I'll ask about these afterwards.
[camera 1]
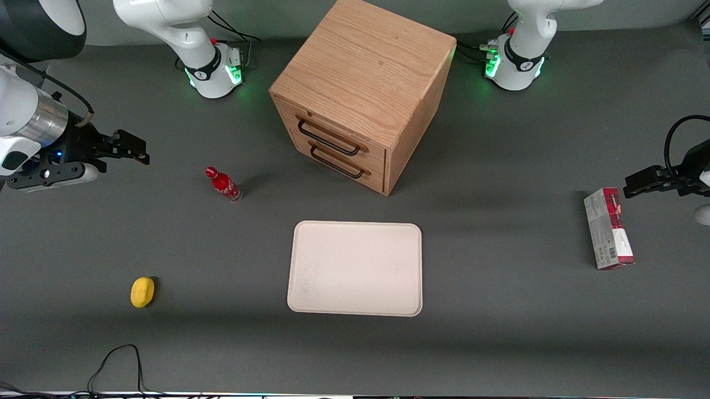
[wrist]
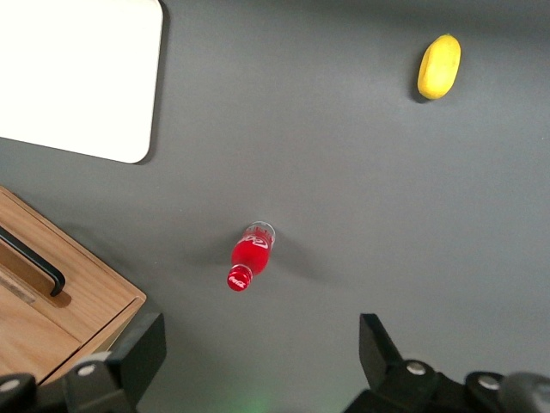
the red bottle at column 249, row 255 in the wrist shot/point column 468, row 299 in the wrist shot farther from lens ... point column 468, row 299 in the wrist shot
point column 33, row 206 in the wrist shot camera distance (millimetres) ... 600
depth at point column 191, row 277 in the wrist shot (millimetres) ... 608
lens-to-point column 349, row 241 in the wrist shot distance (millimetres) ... 575
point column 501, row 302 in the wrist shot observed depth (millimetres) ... 581
